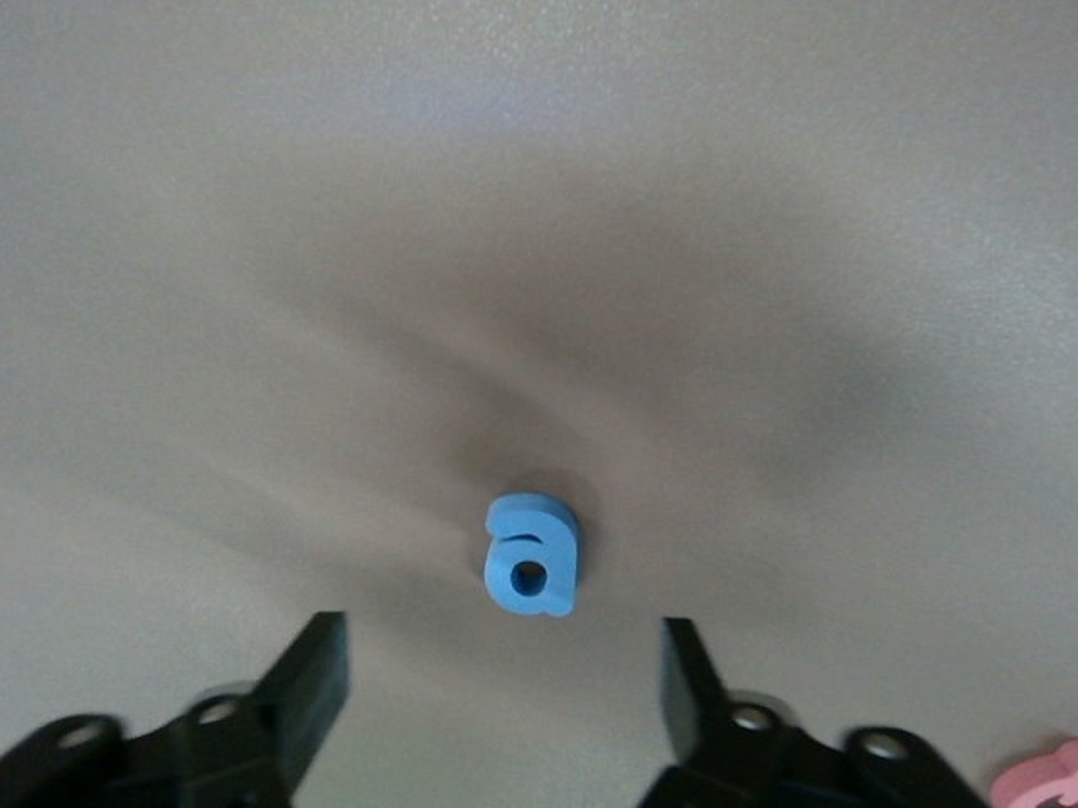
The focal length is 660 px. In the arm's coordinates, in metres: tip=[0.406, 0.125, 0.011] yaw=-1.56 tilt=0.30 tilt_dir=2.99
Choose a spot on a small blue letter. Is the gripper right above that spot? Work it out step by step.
Small blue letter: pixel (534, 558)
Where the gripper would land: (508, 621)
Gap right in the image ≈ 0.007 m
Gap up in the image ≈ 0.021 m
Image right, in the arm's axes = (cos(yaw), sin(yaw)) = (cos(-1.56), sin(-1.56)) = (0.011, -1.000)
Image up, in the arm's axes = (-sin(yaw), cos(yaw)) = (1.000, 0.011)
Move = gap right × image right + gap up × image up = 0.007 × (0.011, -1.000) + 0.021 × (1.000, 0.011) = (0.021, -0.007) m
New position = tip + move = (0.406, 0.125) + (0.021, -0.007) = (0.427, 0.118) m
Length of the move = √(0.021² + (-0.007)²) = 0.022 m
Lined up (within 0.02 m)? 0.022 ≥ 0.02, so no
